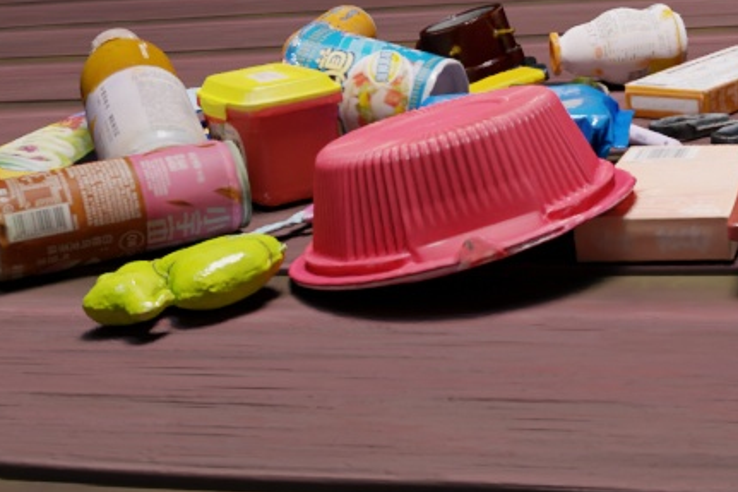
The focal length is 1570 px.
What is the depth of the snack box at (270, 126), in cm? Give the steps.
Edge pixels: (196, 96), (342, 96)
Real span ≈ 9.4 cm
Span in the image = 342 - 196 = 146 px
Distance = focal length × real span / span in the image = 1570 × 9.4 / 146 = 101.1 cm
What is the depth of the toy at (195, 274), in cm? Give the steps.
Edge pixels: (84, 312), (284, 253)
Real span ≈ 10.7 cm
Span in the image = √((284 - 84)² + (312 - 253)²) = 209 px
Distance = focal length × real span / span in the image = 1570 × 10.7 / 209 = 80.4 cm
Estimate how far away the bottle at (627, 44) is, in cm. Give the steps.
Edge pixels: (550, 69), (683, 20)
Real span ≈ 11.6 cm
Span in the image = √((683 - 550)² + (69 - 20)²) = 142 px
Distance = focal length × real span / span in the image = 1570 × 11.6 / 142 = 128.3 cm
